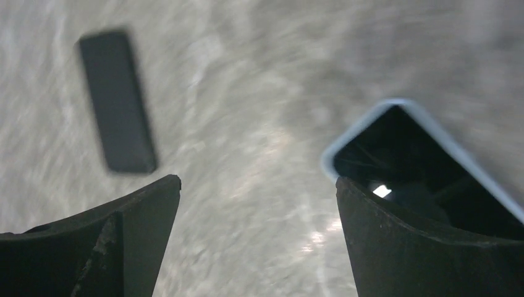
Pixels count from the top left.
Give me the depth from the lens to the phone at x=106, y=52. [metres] The phone at x=106, y=52 has a depth from the camera of 0.261 m.
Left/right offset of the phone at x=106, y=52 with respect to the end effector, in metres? Relative to the jaws, the side-to-side position of the phone at x=106, y=52 is 0.152 m left.
